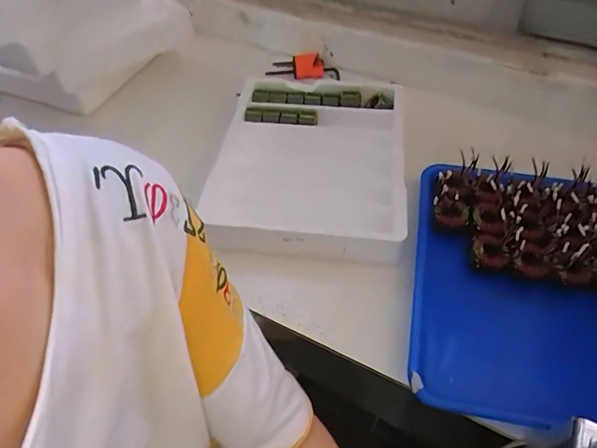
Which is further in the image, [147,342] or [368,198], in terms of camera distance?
[368,198]

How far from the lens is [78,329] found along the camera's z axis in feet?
0.708

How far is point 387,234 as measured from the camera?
1.616ft

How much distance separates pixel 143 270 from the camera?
23.3 cm

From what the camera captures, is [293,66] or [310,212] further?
[293,66]

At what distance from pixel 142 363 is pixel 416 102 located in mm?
675

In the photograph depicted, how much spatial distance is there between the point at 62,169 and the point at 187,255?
83 mm

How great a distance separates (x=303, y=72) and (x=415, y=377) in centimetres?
56.5

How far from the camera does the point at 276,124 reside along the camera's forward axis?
2.145 feet

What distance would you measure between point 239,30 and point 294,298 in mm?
565

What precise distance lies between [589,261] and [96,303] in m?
0.505

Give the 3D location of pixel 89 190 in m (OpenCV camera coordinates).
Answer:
(-0.106, -0.017, 0.218)

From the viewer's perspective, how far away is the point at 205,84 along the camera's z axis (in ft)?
2.559

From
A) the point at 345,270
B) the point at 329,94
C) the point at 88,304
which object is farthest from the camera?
the point at 329,94

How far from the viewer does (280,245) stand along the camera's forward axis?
515 mm

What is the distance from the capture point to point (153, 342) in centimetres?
24.8

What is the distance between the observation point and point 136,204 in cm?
22.9

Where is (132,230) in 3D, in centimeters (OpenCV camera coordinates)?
(-8.7, 0.3, 22.6)

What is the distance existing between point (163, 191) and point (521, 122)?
68.1cm

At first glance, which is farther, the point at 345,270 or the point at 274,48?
the point at 274,48

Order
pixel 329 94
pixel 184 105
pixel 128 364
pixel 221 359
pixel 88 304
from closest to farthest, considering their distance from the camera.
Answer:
pixel 88 304 → pixel 128 364 → pixel 221 359 → pixel 329 94 → pixel 184 105

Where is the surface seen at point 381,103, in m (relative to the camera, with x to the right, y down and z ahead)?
(0.128, -0.186, 0.665)

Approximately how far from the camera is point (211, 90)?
777 millimetres
